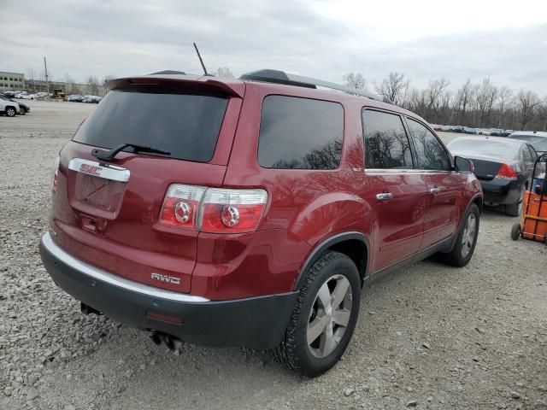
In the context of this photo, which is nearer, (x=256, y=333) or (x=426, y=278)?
(x=256, y=333)

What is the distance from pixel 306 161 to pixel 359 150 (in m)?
0.60

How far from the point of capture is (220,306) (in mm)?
2195

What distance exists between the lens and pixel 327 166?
2.75 metres

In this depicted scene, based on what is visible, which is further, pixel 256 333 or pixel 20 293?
pixel 20 293

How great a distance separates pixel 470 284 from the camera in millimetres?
4730

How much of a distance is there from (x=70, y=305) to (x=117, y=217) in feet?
5.50

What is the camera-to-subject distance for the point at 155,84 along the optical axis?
2584 millimetres

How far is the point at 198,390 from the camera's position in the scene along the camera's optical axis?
2701 mm

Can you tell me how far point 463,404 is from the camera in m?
2.70

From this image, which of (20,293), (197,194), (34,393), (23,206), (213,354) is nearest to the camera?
(197,194)

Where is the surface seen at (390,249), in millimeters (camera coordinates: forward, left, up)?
(3504, -938, -361)

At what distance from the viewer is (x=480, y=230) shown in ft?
24.2

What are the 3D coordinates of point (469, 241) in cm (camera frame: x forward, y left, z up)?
(534, -240, -45)

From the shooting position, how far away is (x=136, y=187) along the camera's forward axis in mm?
2277

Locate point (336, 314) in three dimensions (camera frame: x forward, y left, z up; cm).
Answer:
(295, -42, -74)

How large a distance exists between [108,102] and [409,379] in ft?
8.89

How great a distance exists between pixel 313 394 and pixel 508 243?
5116 mm

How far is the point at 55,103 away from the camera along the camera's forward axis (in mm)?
62250

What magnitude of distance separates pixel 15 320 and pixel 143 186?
190cm

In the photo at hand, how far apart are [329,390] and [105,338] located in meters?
1.64

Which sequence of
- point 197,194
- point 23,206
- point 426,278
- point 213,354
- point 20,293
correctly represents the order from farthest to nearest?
point 23,206 → point 426,278 → point 20,293 → point 213,354 → point 197,194

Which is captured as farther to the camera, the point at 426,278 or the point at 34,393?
the point at 426,278
